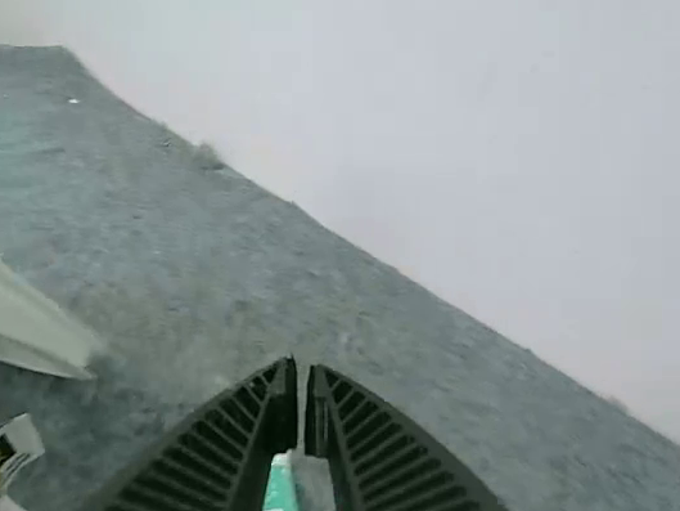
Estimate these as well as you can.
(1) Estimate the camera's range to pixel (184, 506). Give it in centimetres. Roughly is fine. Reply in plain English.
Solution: The depth of pixel (184, 506) is 9 centimetres.
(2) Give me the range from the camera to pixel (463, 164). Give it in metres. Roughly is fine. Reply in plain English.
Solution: From where the picture was taken, pixel (463, 164) is about 0.50 metres away.
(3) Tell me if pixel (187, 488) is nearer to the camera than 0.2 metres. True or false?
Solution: true
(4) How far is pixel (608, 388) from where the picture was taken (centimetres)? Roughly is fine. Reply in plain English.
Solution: From the lens, pixel (608, 388) is about 53 centimetres away.
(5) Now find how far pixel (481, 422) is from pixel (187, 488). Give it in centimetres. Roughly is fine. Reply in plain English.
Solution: Going straight from pixel (187, 488) to pixel (481, 422) covers 40 centimetres.
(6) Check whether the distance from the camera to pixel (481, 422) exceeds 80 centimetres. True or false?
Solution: false
